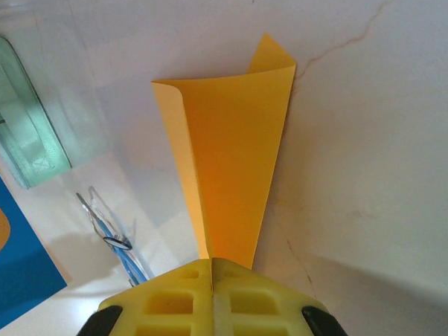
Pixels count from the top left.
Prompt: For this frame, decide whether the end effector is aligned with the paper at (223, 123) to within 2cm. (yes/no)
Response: No.

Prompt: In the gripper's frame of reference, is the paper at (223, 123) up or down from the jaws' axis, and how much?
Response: Up: 4.3cm.

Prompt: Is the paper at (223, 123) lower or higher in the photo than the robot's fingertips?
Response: Higher.

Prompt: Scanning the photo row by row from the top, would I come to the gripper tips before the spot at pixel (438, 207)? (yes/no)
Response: No.

